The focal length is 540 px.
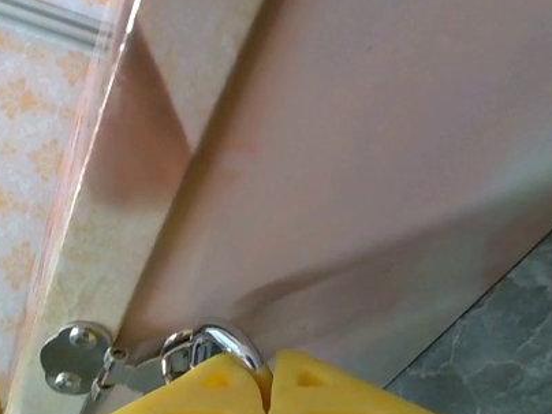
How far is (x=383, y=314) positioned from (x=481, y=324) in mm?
22

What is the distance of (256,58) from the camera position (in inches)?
2.56

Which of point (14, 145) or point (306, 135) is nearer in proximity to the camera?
point (306, 135)

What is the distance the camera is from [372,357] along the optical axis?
0.125 m

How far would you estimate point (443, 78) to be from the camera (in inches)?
2.86

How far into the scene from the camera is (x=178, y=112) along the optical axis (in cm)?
6.8

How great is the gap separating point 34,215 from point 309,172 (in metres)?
0.682

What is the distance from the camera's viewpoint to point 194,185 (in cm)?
7.8

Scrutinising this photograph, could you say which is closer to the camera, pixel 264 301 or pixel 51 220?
pixel 264 301

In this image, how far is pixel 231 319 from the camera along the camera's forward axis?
10.3cm

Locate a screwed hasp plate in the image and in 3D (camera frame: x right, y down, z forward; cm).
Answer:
(74, 354), at (-3.7, 2.7, 9.8)

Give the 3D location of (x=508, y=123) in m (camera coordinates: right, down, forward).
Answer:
(0.035, -0.013, 0.081)

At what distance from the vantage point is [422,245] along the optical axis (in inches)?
3.86

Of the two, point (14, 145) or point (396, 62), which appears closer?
point (396, 62)

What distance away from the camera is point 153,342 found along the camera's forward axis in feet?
0.337

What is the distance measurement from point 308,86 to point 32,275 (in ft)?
2.241

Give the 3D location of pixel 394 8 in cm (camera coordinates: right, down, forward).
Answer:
(1.4, -2.4, 6.4)

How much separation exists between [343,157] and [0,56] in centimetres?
75.4
